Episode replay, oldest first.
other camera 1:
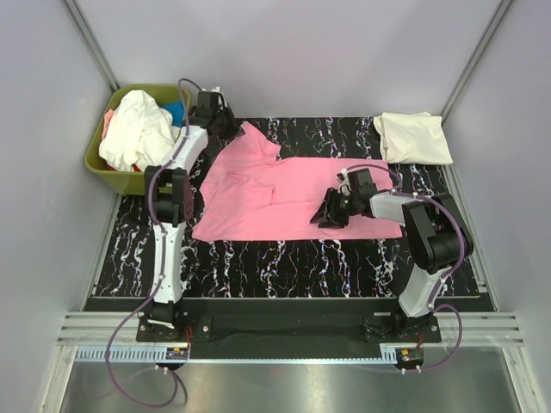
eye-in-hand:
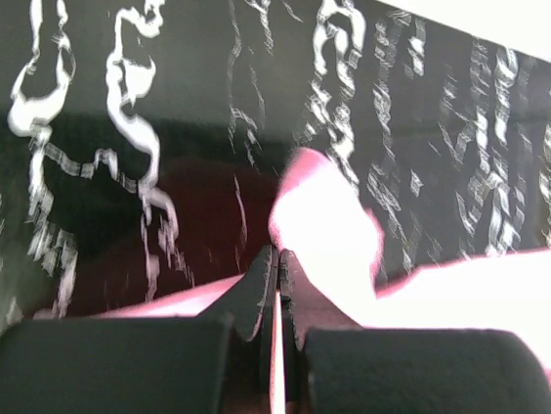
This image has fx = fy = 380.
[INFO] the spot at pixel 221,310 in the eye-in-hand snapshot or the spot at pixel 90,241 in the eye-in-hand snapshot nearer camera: The spot at pixel 221,310 in the eye-in-hand snapshot.
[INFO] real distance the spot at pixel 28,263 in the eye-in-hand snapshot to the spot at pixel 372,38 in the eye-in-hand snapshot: 25.1cm.
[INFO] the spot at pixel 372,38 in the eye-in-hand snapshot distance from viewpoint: 26.9cm.
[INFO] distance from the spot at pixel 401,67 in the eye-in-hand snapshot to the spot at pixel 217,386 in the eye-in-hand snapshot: 29.6cm.
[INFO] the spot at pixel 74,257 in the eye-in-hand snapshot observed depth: 18.5cm.
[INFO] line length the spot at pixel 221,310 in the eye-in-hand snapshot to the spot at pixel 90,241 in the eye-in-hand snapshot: 13.1cm.
